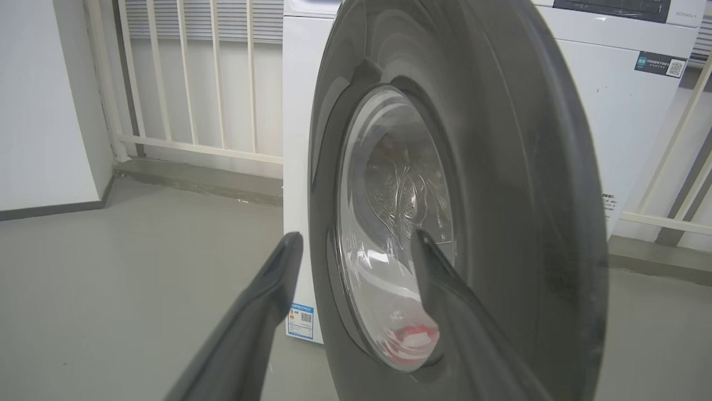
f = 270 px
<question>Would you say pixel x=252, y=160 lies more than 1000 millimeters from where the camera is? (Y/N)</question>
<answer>Y.</answer>
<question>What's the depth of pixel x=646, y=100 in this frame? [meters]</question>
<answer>Approximately 0.381 meters.</answer>
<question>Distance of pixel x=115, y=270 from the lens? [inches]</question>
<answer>Approximately 36.4 inches.</answer>
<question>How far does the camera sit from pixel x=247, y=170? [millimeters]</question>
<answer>Approximately 1642 millimeters.</answer>
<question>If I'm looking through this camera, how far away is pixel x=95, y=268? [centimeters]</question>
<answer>Approximately 92.1 centimeters.</answer>
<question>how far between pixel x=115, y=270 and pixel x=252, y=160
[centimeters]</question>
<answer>Approximately 87.0 centimeters.</answer>
